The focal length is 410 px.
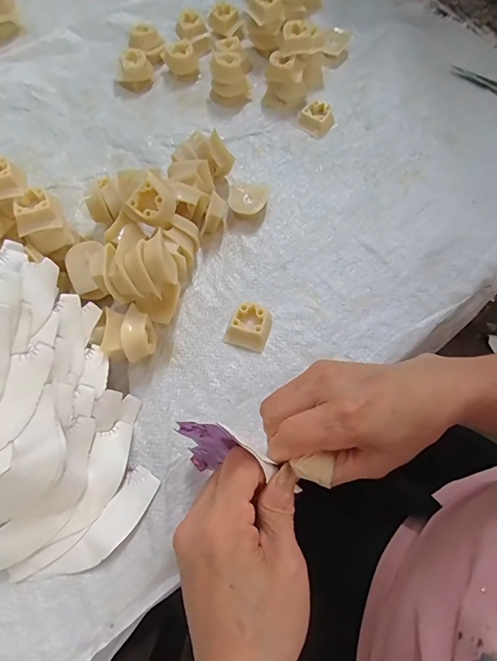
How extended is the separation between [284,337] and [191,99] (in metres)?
0.342

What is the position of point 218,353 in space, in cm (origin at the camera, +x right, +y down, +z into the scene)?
(-2.8, 2.1, 37.7)

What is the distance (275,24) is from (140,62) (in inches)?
6.84

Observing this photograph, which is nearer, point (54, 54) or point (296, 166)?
point (296, 166)

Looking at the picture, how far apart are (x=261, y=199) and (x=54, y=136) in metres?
0.263

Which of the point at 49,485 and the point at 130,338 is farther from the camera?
the point at 130,338

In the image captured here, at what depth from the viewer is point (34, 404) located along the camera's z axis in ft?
0.958

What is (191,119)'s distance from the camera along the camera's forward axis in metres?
0.498

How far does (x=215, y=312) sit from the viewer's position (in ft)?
1.291

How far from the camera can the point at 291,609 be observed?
0.189 m

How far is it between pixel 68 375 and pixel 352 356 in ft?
0.794

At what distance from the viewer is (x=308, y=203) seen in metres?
0.445

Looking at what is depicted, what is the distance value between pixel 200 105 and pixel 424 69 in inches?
11.44

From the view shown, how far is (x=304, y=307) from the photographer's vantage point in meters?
0.395

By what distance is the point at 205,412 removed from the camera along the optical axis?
354 mm

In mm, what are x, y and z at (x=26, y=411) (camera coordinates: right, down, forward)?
(-156, 57, 287)

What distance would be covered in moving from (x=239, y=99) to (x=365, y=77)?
162mm

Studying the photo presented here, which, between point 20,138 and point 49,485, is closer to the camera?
point 49,485

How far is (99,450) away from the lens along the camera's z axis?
327mm

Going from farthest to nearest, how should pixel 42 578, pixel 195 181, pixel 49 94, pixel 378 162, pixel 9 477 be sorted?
pixel 49 94 > pixel 378 162 > pixel 195 181 > pixel 42 578 > pixel 9 477

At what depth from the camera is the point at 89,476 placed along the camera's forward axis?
0.318 meters

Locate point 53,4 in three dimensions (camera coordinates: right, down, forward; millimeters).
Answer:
(-287, -481, 601)

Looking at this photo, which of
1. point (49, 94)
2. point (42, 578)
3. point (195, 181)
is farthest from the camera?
point (49, 94)
